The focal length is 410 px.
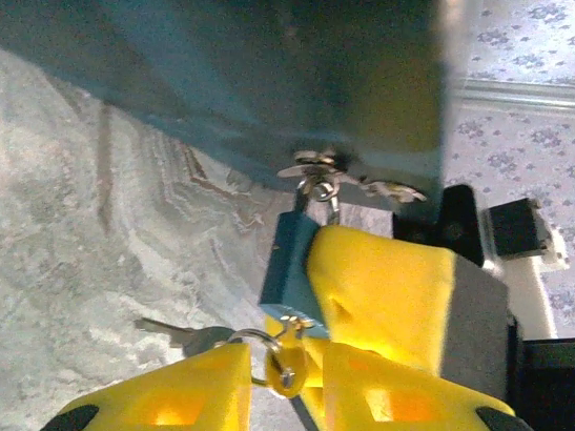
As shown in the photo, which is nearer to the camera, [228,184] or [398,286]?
[398,286]

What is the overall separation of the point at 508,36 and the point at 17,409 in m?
0.777

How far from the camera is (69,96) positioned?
8.5 cm

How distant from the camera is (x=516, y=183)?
0.755 metres

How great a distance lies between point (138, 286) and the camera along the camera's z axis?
118mm

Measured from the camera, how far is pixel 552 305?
0.690m

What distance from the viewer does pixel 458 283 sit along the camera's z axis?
104 mm

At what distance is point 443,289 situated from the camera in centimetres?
9.9

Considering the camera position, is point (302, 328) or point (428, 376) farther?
point (302, 328)

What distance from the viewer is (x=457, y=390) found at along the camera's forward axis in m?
0.069

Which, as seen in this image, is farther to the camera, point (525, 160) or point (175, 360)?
point (525, 160)

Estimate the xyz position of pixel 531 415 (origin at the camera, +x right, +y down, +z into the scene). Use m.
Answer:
(0.071, 0.059, 0.121)

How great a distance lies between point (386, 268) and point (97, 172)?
2.87 inches

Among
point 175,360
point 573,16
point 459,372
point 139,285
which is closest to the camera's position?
point 459,372

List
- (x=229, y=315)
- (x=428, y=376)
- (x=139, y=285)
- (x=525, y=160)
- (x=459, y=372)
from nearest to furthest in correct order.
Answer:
1. (x=428, y=376)
2. (x=459, y=372)
3. (x=139, y=285)
4. (x=229, y=315)
5. (x=525, y=160)

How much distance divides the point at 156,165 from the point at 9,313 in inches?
2.01

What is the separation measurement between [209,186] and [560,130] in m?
0.822

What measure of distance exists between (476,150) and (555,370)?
73.7 centimetres

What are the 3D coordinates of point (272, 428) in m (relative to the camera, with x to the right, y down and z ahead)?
(-0.010, 0.141, 0.273)

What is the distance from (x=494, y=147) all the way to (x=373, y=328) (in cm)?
79.8

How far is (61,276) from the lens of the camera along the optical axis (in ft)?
0.304

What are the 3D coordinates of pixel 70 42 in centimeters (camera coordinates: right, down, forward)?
(-3.6, -2.8, 6.6)

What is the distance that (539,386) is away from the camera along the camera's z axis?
0.128 m
